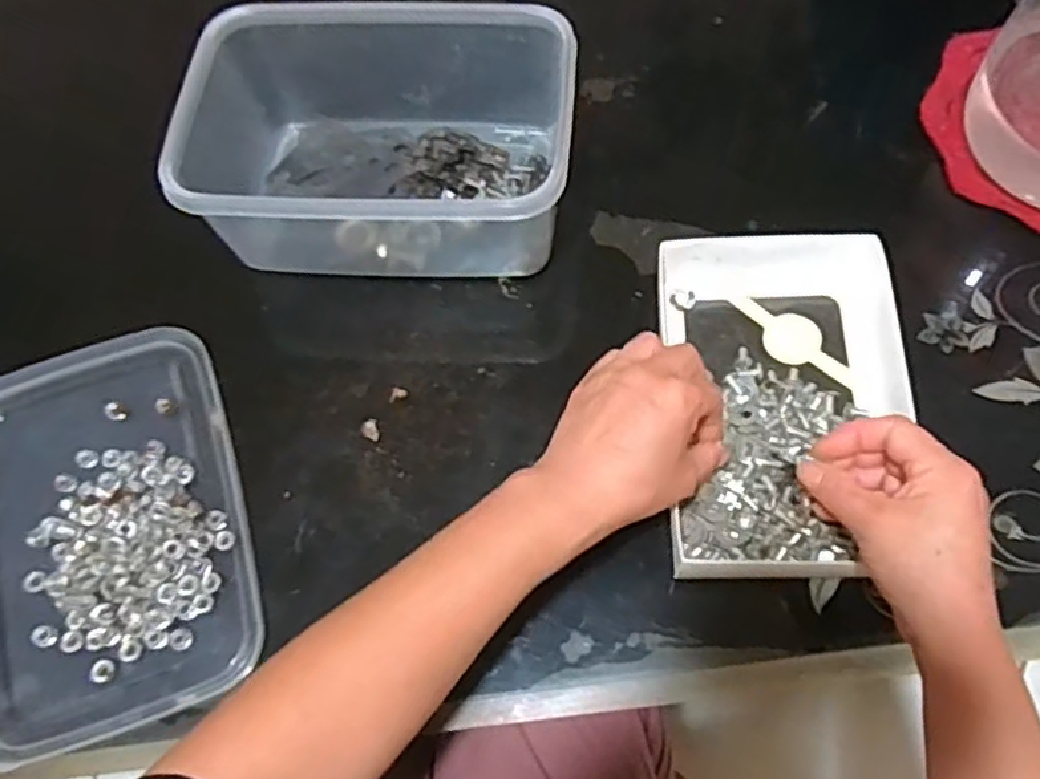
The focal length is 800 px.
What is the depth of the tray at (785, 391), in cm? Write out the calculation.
Edges: (785, 234), (785, 577)
Real size ≈ 20.6 cm
Size in the image = 577 - 234 = 343 px
Distance from the camera = focal length × real size / size in the image = 800 × 20.6 / 343 = 48.0 cm
